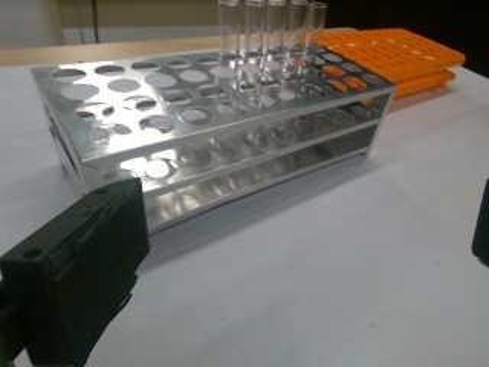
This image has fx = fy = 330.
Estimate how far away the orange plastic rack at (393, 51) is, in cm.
48.2
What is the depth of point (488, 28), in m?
1.055
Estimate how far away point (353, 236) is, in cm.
24.1
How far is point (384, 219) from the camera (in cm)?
26.1
